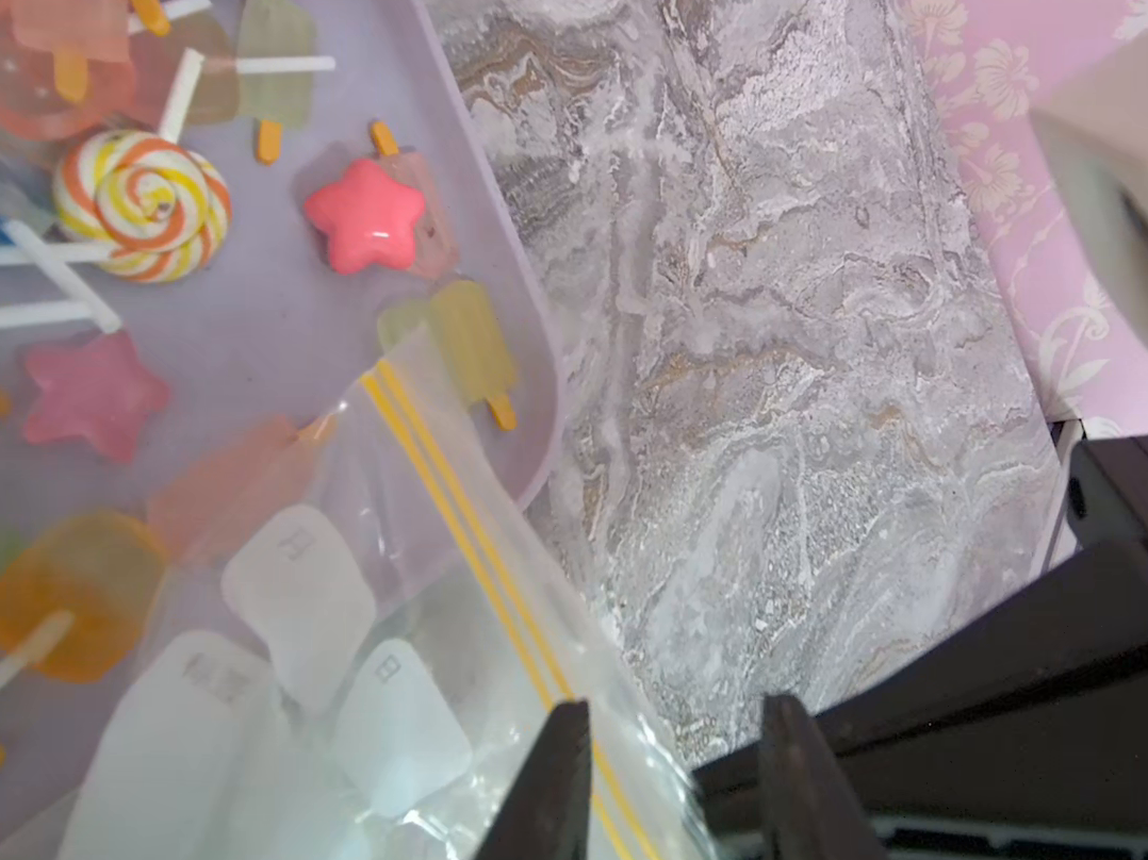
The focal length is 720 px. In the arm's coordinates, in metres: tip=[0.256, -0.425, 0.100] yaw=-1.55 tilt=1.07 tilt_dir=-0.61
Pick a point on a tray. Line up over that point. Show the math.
Tray: at (258, 337)
Where the gripper would land: (384, 677)
Gap right in the picture ≈ -0.036 m
Gap up in the picture ≈ 0.061 m
Picture right, in the arm's axes = (cos(yaw), sin(yaw)) = (cos(-1.55), sin(-1.55)) = (0.021, -1.000)
Picture up, in the arm's axes = (-sin(yaw), cos(yaw)) = (1.000, 0.021)
Move = gap right × picture right + gap up × picture up = -0.036 × (0.021, -1.000) + 0.061 × (1.000, 0.021) = (0.060, 0.037) m
Target = tip + move = (0.256, -0.425) + (0.060, 0.037) = (0.316, -0.388) m
Length of the move = √(0.060² + 0.037²) = 0.070 m
Lined up already (within 0.02 m)? 0.070 ≥ 0.02, so no
